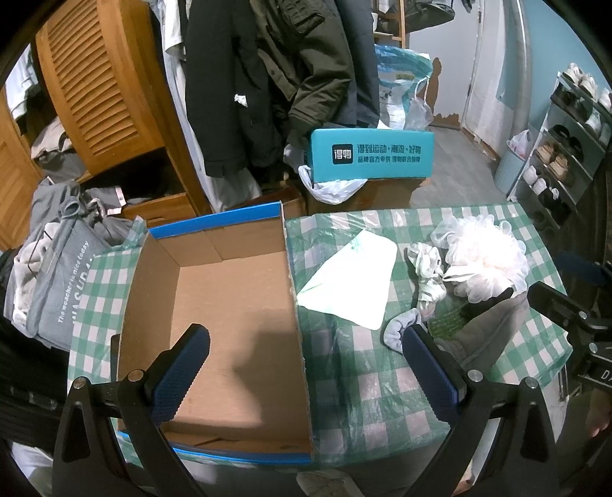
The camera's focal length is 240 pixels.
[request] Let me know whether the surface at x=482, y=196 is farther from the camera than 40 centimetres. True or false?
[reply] true
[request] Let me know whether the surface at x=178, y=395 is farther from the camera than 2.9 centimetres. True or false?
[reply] true
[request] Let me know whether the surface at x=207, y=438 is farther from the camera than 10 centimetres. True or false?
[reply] true
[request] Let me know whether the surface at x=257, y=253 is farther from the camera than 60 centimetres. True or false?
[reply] false
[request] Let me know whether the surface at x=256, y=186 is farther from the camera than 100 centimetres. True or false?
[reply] false
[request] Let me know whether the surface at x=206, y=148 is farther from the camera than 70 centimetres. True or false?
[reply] false
